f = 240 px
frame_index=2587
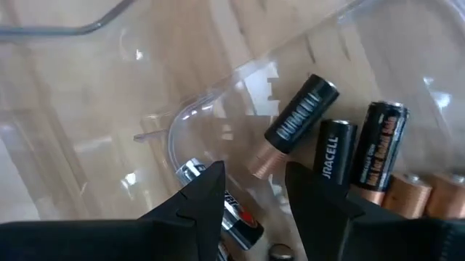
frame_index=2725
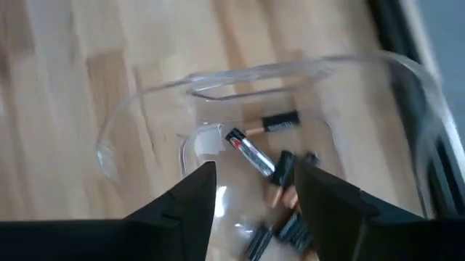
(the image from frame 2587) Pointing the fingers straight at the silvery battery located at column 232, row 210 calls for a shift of 1 cm left and 2 cm down.
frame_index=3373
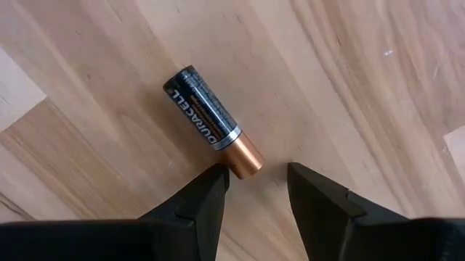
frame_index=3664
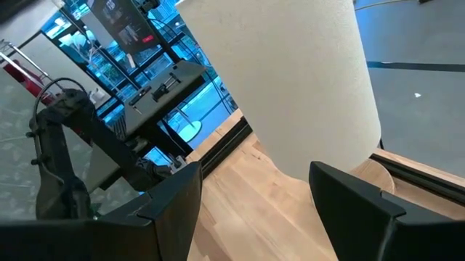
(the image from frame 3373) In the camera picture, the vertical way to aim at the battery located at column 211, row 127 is up.
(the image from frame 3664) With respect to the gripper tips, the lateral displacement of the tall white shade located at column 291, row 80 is 4 cm right.
